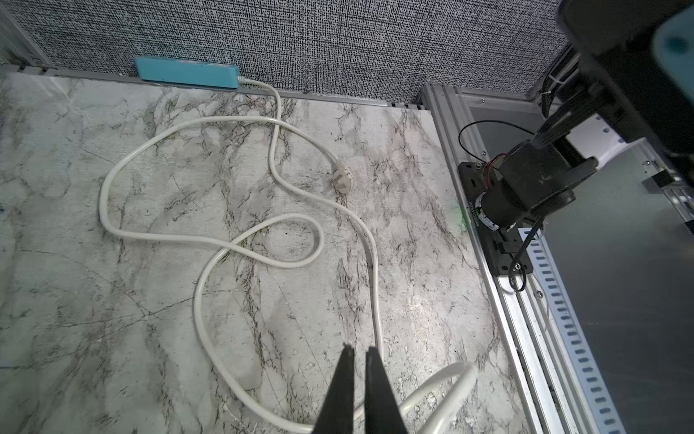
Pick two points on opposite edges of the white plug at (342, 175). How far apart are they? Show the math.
Actual size ≈ 5.2 cm
Edges: (342, 160), (342, 194)
Apparent size = 194 - 160 = 34 px
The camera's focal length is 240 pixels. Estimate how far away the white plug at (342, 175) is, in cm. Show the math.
Distance from the camera = focal length · actual size / apparent size = 240 · 5.2 / 34 = 36.7 cm
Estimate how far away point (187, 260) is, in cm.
29.3
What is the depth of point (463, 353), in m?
0.310
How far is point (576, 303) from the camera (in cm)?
37.4
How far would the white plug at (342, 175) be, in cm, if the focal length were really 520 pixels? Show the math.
Distance from the camera = focal length · actual size / apparent size = 520 · 5.2 / 34 = 79.5 cm
